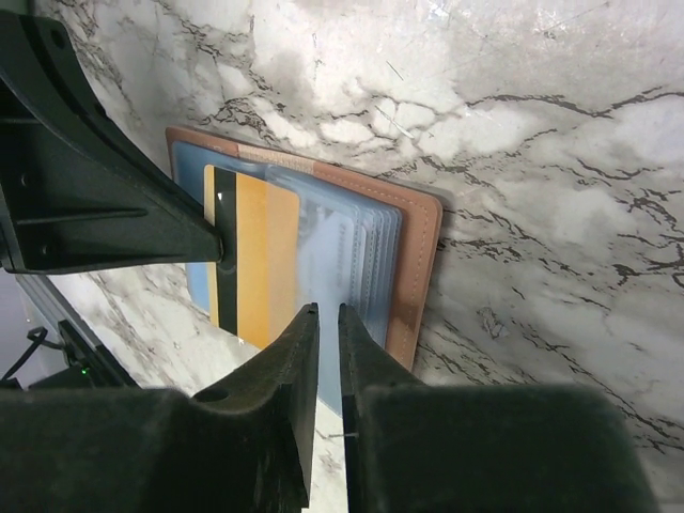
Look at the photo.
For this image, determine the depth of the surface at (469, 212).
13.2 cm
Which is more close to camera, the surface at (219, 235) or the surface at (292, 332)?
the surface at (292, 332)
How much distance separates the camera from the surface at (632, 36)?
9.3 cm
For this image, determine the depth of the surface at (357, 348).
10.0 cm
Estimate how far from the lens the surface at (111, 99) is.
26.5 cm
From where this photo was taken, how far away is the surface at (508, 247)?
12.7 cm
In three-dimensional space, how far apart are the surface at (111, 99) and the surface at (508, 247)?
26.1 cm
